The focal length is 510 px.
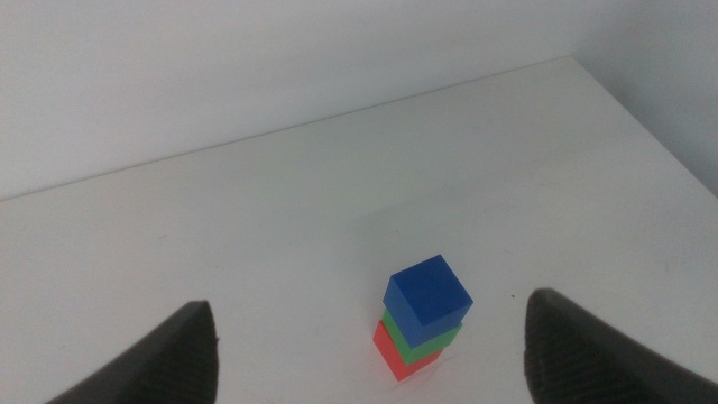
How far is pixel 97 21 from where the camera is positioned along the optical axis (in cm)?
50.2

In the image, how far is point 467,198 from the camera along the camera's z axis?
0.696 meters

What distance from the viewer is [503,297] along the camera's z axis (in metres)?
0.599

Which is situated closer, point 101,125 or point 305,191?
point 101,125

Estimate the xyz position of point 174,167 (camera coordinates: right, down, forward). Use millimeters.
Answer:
(-247, -46, 684)

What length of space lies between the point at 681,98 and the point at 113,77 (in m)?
0.857

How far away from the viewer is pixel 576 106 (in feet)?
2.721

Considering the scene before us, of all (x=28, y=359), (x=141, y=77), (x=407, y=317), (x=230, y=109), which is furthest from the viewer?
(x=230, y=109)

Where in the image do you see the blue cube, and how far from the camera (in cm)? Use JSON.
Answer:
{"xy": [427, 297], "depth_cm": 41.6}

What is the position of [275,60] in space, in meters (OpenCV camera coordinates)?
(-0.102, -0.175, 0.625)

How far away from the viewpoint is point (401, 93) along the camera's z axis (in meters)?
0.765

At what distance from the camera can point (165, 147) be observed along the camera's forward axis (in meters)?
0.655

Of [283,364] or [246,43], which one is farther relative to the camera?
[246,43]

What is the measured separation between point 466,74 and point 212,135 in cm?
39.8

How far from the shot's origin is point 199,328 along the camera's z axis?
0.106 meters

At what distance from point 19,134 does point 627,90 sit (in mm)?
953

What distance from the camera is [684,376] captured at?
0.079m

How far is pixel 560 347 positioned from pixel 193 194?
61.5 cm
